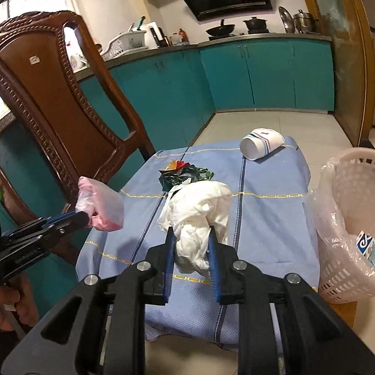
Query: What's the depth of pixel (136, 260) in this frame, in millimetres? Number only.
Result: 272
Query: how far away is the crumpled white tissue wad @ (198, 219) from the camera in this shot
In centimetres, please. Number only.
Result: 11.4
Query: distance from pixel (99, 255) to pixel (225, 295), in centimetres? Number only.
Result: 30.4
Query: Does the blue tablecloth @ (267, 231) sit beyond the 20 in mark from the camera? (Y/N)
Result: N.
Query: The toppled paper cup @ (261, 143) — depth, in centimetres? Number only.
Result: 33.6
